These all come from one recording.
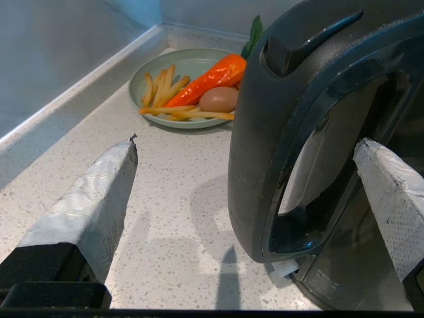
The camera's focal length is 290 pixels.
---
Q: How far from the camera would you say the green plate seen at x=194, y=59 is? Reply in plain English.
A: From where the picture was taken, the green plate seen at x=194, y=59 is about 20.2 inches away.
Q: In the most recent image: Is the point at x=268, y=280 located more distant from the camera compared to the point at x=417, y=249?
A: yes
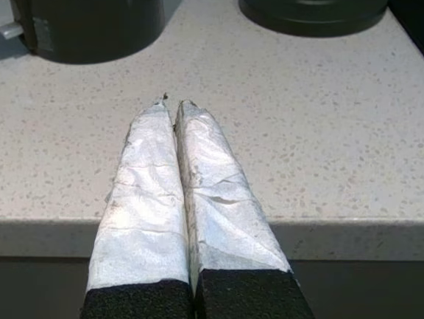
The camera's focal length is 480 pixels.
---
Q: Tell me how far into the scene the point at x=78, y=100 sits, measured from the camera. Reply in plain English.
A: The z-distance from the camera to the point at x=78, y=100 is 14.8 inches.
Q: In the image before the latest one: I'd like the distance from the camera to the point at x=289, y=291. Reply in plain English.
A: From the lens, the point at x=289, y=291 is about 10.1 inches away.
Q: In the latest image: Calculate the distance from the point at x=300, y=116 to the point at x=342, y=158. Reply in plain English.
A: A string stretched from the point at x=300, y=116 to the point at x=342, y=158 would measure 1.9 inches.
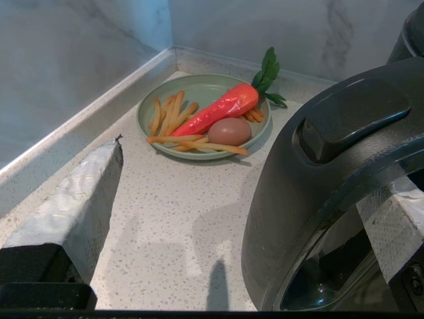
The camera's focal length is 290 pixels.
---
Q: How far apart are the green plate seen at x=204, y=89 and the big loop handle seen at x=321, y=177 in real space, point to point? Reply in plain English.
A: The green plate seen at x=204, y=89 and the big loop handle seen at x=321, y=177 are 17.1 inches apart.
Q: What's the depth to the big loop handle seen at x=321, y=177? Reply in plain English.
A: The camera depth at the big loop handle seen at x=321, y=177 is 3.6 inches.
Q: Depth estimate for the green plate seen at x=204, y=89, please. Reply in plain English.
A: The depth of the green plate seen at x=204, y=89 is 19.8 inches.
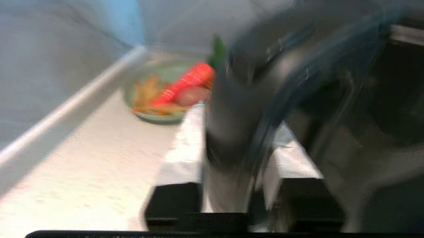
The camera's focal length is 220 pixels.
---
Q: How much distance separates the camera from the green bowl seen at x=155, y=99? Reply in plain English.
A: Seen from the camera, the green bowl seen at x=155, y=99 lies at a depth of 15.9 inches.
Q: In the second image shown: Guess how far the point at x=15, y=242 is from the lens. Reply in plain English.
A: Relative to the camera, the point at x=15, y=242 sits at a depth of 11.8 inches.
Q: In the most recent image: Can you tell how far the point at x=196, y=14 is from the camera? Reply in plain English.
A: Seen from the camera, the point at x=196, y=14 lies at a depth of 17.8 inches.
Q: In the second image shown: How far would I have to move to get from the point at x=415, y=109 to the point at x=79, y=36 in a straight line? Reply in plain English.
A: A straight line from the point at x=415, y=109 to the point at x=79, y=36 would be 10.3 inches long.
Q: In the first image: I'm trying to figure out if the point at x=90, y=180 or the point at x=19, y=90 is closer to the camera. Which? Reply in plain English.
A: Measured from the camera, the closer of the point at x=90, y=180 and the point at x=19, y=90 is the point at x=90, y=180.
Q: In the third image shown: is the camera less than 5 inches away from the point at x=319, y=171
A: yes
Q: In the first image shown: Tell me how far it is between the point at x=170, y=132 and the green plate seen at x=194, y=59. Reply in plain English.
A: Straight-line distance, the point at x=170, y=132 to the green plate seen at x=194, y=59: 6.9 inches.
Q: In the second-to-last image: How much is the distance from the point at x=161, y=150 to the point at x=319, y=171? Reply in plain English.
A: The point at x=161, y=150 and the point at x=319, y=171 sit about 12.4 inches from each other.
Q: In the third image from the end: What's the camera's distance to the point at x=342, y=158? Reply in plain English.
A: The distance from the camera to the point at x=342, y=158 comes out to 13.1 inches.
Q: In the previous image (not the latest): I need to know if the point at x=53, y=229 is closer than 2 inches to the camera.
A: no
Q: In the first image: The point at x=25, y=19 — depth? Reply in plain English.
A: The camera depth at the point at x=25, y=19 is 13.4 inches.
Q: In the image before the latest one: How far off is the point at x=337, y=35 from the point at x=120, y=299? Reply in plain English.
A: Measured point to point, the point at x=120, y=299 and the point at x=337, y=35 are 15.9 inches apart.
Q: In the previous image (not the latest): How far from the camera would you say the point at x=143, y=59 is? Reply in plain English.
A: As far as I can tell, the point at x=143, y=59 is 19.5 inches from the camera.
